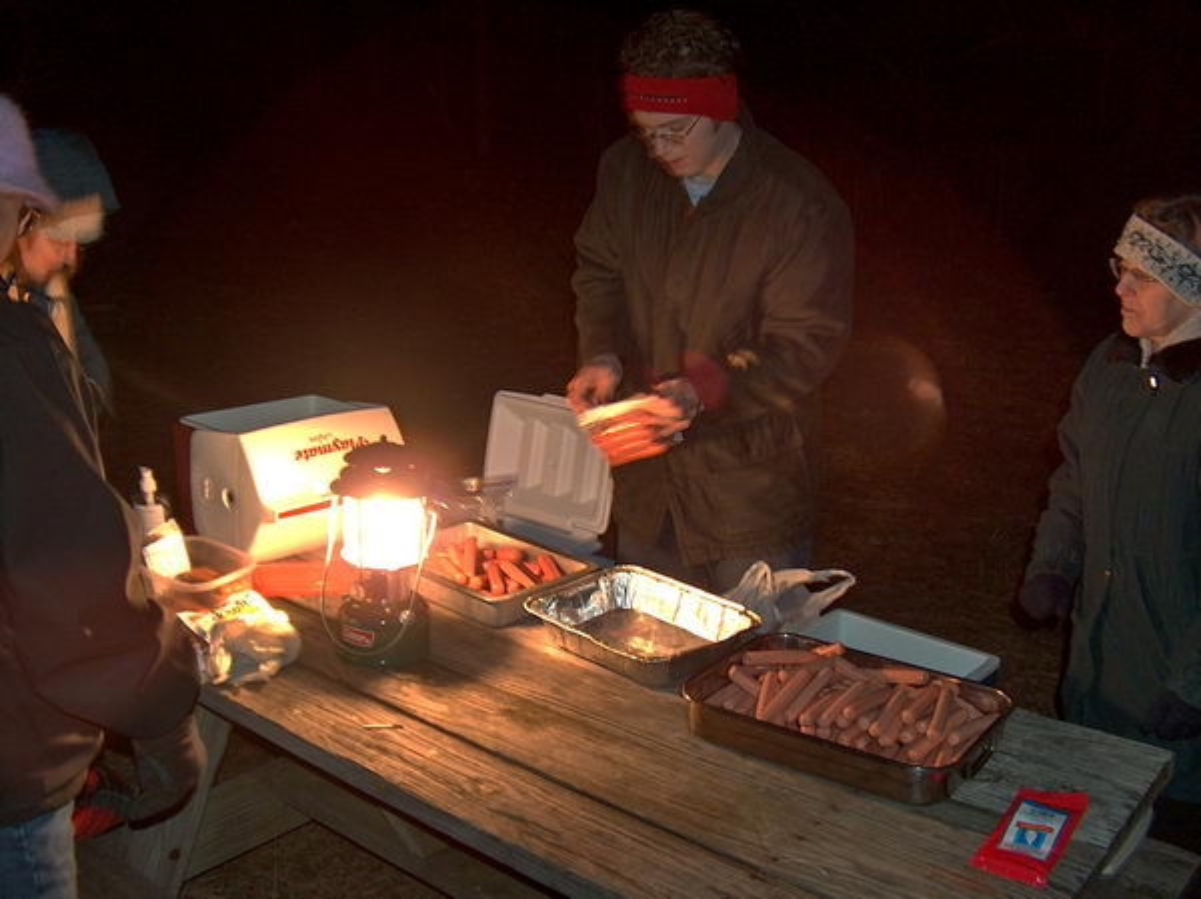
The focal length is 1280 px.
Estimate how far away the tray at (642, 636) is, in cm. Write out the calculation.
Endpoints: (524, 604), (760, 630)
Actual span ≈ 36.9 cm
Apparent span = √((760 - 524)² + (630 - 604)²) = 237 px
Depth = focal length · actual span / apparent span = 1280 · 36.9 / 237 = 199.3 cm
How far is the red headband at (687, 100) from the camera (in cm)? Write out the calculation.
Endpoints: (621, 97), (739, 97)
Actual span ≈ 19.7 cm
Apparent span = 739 - 621 = 118 px
Depth = focal length · actual span / apparent span = 1280 · 19.7 / 118 = 213.7 cm
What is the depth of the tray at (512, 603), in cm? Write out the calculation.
Endpoints: (439, 530), (574, 578)
Actual span ≈ 24.1 cm
Apparent span = √((574 - 439)² + (578 - 530)²) = 143 px
Depth = focal length · actual span / apparent span = 1280 · 24.1 / 143 = 215.7 cm
